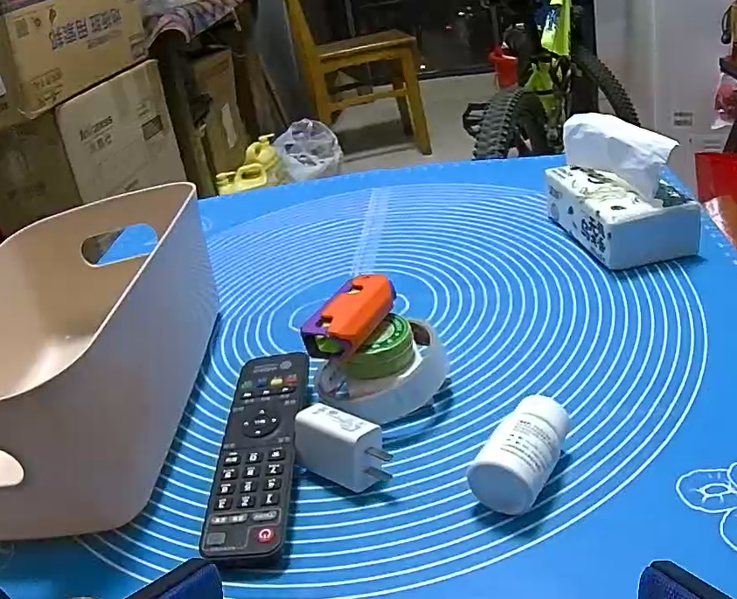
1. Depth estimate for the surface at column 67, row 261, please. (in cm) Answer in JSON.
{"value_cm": 57.7}
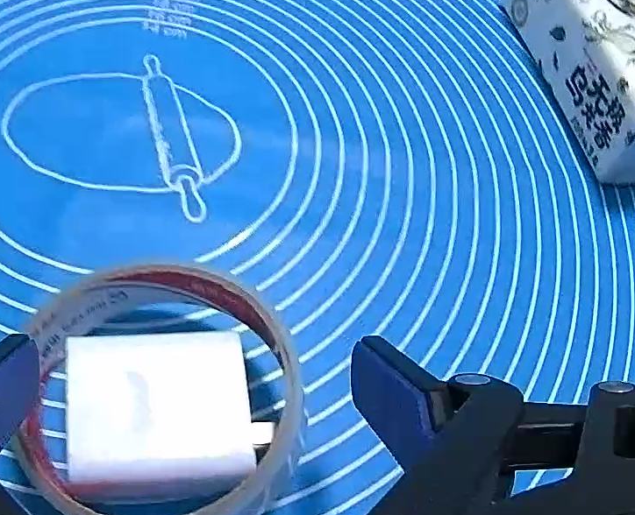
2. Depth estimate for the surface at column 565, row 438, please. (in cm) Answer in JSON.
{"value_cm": 9.3}
